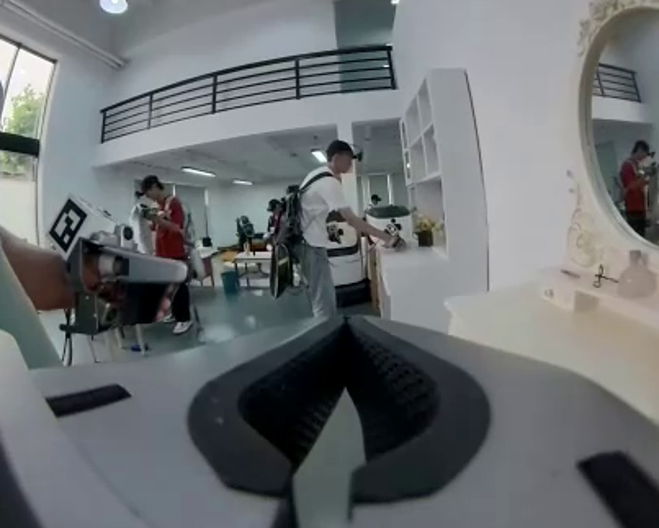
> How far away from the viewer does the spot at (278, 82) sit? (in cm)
About 321.4 centimetres.
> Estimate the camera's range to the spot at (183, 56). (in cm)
About 319.0 centimetres.
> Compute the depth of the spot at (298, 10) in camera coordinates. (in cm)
About 282.8 centimetres.
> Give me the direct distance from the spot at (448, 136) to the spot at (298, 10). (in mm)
About 4167 millimetres.
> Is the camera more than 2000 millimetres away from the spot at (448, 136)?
No.
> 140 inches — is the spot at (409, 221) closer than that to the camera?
Yes.
